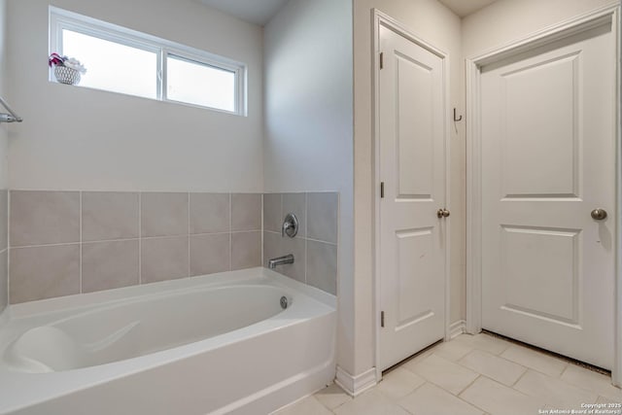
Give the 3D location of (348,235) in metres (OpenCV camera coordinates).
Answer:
(0.20, 0.15, 1.50)

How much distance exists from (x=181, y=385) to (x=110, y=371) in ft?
0.83

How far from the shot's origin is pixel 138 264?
1800mm

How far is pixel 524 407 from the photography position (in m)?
1.31

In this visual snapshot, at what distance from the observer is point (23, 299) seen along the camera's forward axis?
4.91ft

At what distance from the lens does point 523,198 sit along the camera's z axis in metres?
1.85

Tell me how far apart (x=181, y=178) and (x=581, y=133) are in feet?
8.16

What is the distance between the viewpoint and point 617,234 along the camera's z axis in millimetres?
1484

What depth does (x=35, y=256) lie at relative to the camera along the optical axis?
1.52 metres

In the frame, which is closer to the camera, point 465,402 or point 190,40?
point 465,402

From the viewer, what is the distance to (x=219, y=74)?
223 cm

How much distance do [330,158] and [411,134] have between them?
548 mm

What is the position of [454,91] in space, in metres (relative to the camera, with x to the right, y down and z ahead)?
(1.04, -0.84, 2.03)

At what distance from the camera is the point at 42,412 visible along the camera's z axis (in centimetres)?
85

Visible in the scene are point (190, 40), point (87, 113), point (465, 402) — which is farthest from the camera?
point (190, 40)

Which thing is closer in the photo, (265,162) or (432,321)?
(432,321)

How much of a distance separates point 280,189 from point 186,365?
4.17 ft

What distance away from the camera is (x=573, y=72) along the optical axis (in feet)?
5.36

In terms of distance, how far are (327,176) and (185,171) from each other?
102 centimetres

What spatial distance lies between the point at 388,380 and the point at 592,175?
1.63 m

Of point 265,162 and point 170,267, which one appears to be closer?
point 170,267

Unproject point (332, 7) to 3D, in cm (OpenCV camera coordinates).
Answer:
(12, -112, 156)

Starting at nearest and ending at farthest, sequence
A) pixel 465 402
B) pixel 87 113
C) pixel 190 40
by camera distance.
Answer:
pixel 465 402 < pixel 87 113 < pixel 190 40
